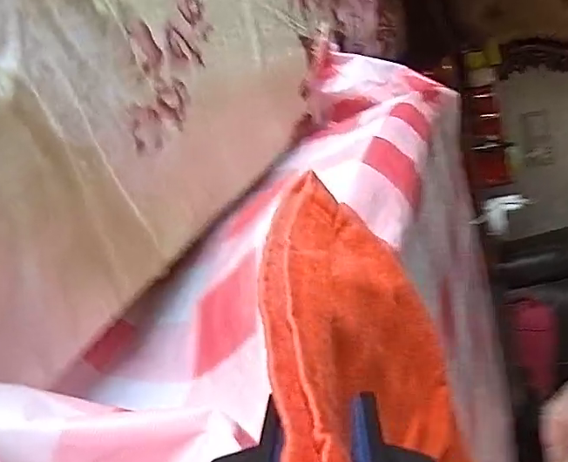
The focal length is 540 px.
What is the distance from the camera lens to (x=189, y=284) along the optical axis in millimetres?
347

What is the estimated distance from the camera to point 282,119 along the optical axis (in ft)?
1.68

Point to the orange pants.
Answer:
(352, 315)

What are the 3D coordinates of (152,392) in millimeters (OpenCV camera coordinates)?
(-71, 85, 272)

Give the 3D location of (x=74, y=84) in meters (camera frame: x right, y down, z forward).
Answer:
(-0.109, -0.077, 0.257)

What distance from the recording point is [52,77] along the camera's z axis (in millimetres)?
242

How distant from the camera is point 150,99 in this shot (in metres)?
0.32

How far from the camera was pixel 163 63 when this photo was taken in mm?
333

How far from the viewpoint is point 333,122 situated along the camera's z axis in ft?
2.01

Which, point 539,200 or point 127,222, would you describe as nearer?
point 127,222

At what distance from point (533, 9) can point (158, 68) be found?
137.1 centimetres

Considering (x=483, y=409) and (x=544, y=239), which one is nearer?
(x=483, y=409)

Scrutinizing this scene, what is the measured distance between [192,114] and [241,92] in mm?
81

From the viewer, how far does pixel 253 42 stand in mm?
463

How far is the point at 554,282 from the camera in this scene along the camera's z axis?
1.41m

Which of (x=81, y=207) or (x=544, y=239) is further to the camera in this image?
(x=544, y=239)

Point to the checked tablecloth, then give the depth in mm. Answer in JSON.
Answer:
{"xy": [187, 315], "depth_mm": 320}

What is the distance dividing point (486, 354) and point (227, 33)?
17.87 inches

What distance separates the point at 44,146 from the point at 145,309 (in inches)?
5.50
